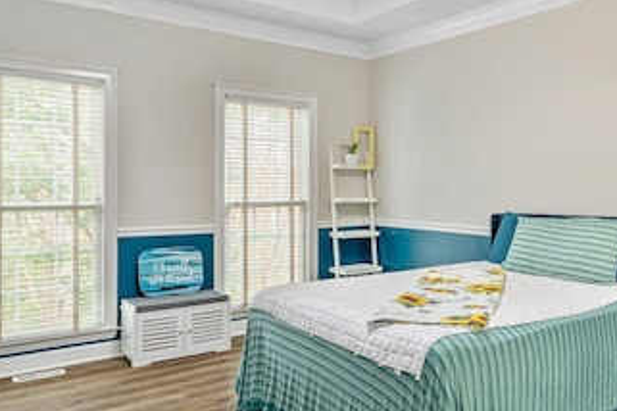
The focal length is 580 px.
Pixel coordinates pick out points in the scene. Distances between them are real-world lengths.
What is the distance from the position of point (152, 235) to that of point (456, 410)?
11.2 feet

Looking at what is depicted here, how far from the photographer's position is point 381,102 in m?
5.66

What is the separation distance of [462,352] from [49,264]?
346cm

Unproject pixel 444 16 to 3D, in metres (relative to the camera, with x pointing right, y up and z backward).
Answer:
(1.15, 1.59, -4.70)

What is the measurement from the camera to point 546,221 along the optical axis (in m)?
3.63

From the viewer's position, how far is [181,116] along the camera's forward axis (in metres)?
4.89

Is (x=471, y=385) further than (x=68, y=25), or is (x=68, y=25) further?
(x=68, y=25)

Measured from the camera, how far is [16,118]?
438 centimetres

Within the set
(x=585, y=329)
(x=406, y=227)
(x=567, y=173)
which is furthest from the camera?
(x=406, y=227)

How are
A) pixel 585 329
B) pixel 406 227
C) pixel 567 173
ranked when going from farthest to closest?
1. pixel 406 227
2. pixel 567 173
3. pixel 585 329

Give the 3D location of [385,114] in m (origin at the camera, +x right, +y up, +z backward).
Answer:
(0.77, 0.89, -5.61)

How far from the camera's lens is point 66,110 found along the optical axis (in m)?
4.51

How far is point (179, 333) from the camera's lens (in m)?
4.57

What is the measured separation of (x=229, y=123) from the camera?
5088mm

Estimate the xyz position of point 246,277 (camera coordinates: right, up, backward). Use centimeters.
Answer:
(-49, -62, -519)

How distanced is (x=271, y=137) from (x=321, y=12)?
45.8 inches

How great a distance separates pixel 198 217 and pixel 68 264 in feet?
3.16

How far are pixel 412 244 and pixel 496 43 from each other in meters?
1.96

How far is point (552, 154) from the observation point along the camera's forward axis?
12.8 feet

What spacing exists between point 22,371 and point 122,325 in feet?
2.17

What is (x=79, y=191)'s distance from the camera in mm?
4585

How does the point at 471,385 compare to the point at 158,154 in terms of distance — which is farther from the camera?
the point at 158,154

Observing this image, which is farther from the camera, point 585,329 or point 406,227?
point 406,227
